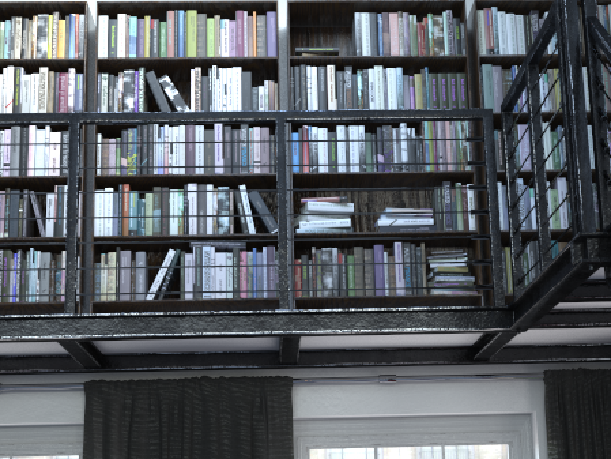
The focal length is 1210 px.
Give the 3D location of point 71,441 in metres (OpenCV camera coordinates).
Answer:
(-1.08, 0.98, 5.61)

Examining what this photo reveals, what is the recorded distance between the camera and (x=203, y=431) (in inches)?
213

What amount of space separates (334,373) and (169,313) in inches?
46.5

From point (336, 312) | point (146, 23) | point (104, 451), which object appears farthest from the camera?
point (146, 23)

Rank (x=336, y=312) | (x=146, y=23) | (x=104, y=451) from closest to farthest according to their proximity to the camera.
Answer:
(x=336, y=312)
(x=104, y=451)
(x=146, y=23)

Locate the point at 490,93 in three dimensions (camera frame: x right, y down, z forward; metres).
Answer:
(0.87, -0.64, 5.68)

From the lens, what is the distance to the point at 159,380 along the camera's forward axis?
5.47 meters

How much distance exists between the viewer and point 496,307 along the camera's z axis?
4.72 meters

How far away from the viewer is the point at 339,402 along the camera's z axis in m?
5.56

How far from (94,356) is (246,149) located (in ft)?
3.84

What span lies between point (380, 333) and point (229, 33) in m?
1.80

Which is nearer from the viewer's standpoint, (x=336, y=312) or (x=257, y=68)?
(x=336, y=312)

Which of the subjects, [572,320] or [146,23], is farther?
[146,23]

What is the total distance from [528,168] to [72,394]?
92.5 inches

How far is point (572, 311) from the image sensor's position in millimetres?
4726

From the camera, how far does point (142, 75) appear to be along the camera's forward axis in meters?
5.67

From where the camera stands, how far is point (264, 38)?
18.8 feet

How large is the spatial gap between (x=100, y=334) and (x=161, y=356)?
89cm

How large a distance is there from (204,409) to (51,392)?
2.36 ft

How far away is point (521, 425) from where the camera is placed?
5.68m

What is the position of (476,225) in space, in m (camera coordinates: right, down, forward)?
(0.79, -0.02, 5.50)

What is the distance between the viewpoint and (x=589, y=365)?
5.64m

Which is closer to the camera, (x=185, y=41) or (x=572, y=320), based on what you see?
(x=572, y=320)
